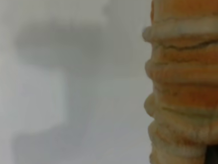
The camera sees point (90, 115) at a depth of 22.6 cm.
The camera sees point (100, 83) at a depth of 22.5 cm.
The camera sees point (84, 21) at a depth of 22.0 cm.
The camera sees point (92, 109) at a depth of 22.6 cm.
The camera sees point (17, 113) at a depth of 22.2 cm.
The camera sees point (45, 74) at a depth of 22.1 cm.
